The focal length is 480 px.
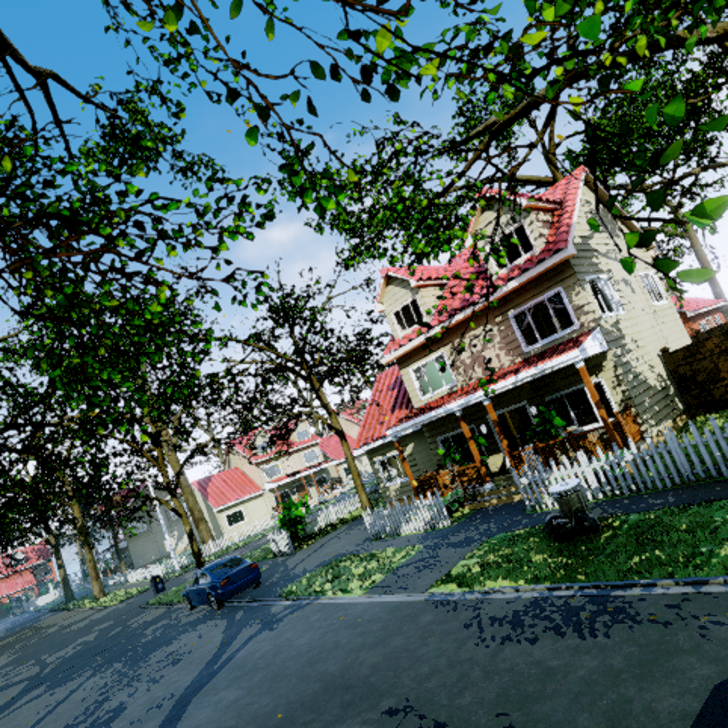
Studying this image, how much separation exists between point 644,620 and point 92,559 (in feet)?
150

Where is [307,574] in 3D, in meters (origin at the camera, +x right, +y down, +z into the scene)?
(-1.87, 7.05, 15.70)

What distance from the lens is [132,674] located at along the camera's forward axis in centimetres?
1254

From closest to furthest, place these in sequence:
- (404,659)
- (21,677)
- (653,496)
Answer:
(404,659)
(653,496)
(21,677)

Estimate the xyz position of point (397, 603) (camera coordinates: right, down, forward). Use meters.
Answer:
(0.73, 5.11, 9.95)

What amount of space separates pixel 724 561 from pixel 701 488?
3380 mm

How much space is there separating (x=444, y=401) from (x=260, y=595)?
30.2 ft

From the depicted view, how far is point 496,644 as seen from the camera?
6.56 meters

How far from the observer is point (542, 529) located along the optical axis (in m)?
10.5

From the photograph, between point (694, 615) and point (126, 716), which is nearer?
point (694, 615)

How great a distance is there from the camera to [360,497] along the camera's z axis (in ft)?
84.1

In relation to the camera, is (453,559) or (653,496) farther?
(453,559)

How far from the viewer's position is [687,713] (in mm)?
4013

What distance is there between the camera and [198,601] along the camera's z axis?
1764 centimetres

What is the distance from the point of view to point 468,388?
54.2 ft

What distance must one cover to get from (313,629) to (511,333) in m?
10.8

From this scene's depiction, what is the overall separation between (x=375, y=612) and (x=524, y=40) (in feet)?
33.0

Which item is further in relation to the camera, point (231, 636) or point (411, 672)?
point (231, 636)

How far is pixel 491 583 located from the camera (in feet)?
28.8

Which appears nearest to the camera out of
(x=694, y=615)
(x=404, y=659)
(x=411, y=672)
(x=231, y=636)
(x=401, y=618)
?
(x=694, y=615)

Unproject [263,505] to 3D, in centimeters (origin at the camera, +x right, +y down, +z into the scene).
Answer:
(-1015, 1449, 4850)

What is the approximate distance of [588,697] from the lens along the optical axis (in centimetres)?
473

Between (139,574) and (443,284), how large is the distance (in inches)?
1487
